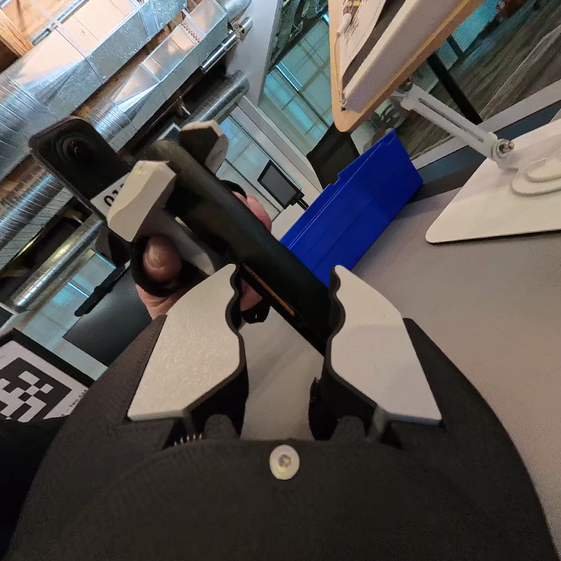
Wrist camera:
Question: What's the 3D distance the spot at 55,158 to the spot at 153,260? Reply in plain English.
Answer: Around 125 mm.

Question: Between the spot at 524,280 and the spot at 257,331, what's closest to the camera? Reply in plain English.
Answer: The spot at 524,280 is closer to the camera.

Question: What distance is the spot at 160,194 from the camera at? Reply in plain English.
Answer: It's roughly 105 mm from the lens.

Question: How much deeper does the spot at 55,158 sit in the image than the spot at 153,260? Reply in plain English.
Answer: The gap is 44 mm.

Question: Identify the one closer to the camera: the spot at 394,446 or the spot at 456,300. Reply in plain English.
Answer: The spot at 394,446 is closest.

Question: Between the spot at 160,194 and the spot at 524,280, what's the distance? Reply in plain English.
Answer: Roughly 229 mm.

